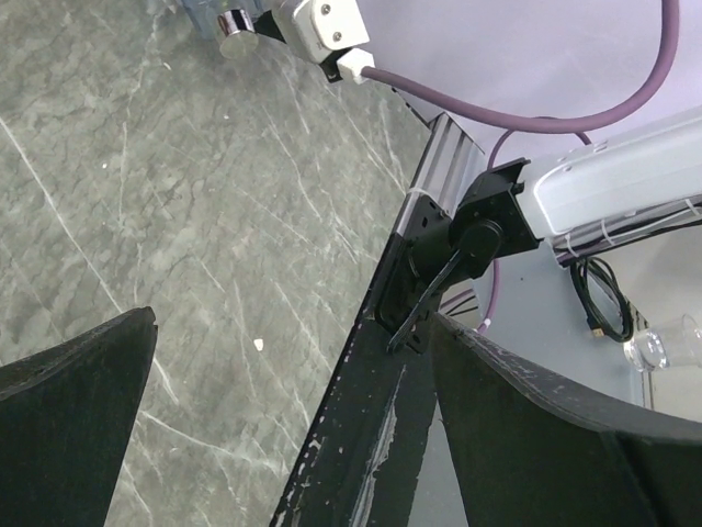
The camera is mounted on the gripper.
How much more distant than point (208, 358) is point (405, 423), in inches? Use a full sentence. The depth gap between point (208, 358) and the farther point (405, 423) is 3.8 inches.
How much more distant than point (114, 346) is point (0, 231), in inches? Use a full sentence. The depth gap between point (114, 346) and the farther point (0, 231) is 6.7 inches.
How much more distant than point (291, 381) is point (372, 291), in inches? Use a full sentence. The depth gap between point (291, 381) and the farther point (372, 291) is 3.9 inches.
